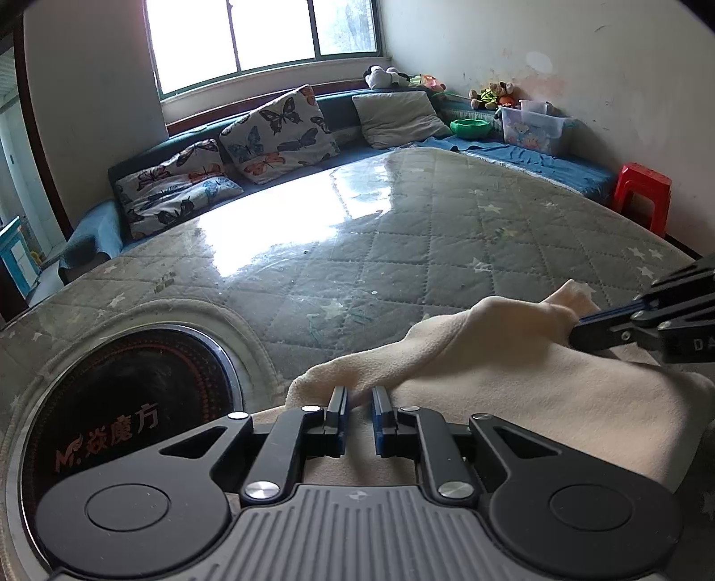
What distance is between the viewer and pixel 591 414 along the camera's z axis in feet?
0.44

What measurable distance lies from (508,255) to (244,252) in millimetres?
268

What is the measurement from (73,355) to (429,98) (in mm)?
2574

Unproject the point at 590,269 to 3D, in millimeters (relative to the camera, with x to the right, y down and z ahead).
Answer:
(217, -42, 252)

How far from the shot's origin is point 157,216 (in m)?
1.29

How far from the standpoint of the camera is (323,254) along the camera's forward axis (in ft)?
1.03

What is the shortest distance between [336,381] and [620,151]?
216.8 centimetres

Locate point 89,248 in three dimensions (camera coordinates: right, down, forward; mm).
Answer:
(-1003, -248, 918)

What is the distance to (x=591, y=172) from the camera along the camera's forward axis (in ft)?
4.38

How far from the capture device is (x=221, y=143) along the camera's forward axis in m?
1.59

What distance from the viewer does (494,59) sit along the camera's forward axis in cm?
167.8

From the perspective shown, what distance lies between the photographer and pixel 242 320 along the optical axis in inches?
10.06

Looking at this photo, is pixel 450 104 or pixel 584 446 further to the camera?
pixel 450 104

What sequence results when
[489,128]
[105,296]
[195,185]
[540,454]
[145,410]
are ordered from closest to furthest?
[540,454] < [145,410] < [105,296] < [195,185] < [489,128]

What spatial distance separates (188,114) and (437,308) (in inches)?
102.11

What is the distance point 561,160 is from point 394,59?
1968 millimetres

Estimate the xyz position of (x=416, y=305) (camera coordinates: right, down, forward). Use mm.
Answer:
(43, -8, 245)

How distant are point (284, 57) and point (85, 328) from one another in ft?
9.46

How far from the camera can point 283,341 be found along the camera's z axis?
0.763 feet

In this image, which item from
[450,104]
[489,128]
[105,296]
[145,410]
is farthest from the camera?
[450,104]

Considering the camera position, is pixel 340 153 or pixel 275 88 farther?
pixel 275 88

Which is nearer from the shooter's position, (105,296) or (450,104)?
(105,296)

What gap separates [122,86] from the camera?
1158mm
